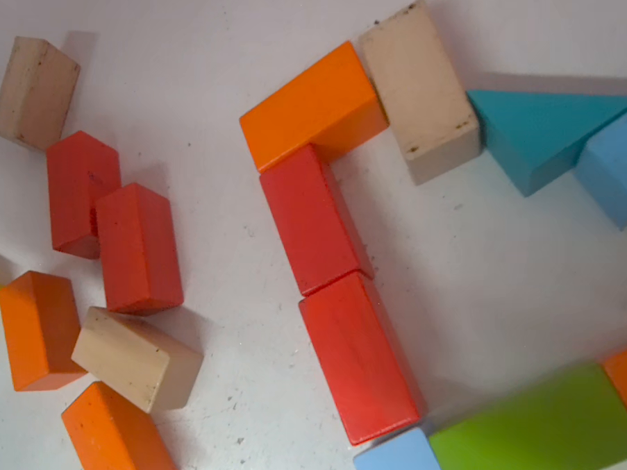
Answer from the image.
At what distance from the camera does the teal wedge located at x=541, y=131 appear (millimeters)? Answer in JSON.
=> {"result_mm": 182}
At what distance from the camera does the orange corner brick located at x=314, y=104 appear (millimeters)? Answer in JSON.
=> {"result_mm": 217}
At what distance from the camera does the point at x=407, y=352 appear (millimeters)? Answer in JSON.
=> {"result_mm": 206}
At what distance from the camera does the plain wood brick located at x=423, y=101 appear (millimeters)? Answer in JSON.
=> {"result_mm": 199}
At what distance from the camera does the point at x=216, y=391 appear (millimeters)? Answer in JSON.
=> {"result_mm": 234}
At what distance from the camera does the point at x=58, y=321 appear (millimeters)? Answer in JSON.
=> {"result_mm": 263}
